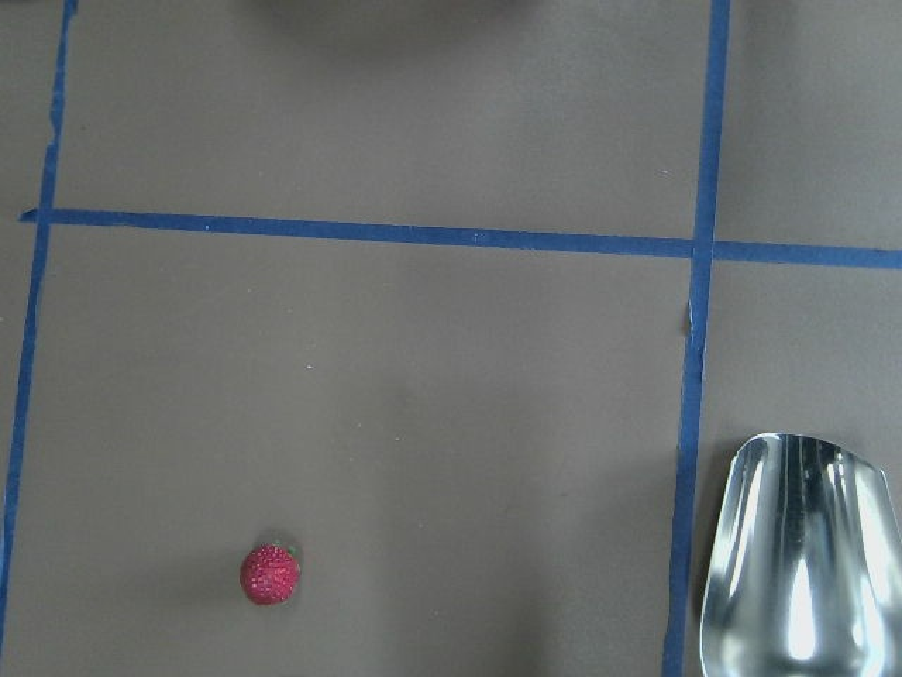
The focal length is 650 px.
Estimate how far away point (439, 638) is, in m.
0.360
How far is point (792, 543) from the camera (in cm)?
32.1
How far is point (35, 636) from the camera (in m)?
0.398
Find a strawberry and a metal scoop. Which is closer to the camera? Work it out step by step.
Strawberry: pixel (269, 573), depth: about 35.2 cm
Metal scoop: pixel (797, 552), depth: about 32.0 cm
Compare the depths: 32.0 < 35.2
Answer: metal scoop
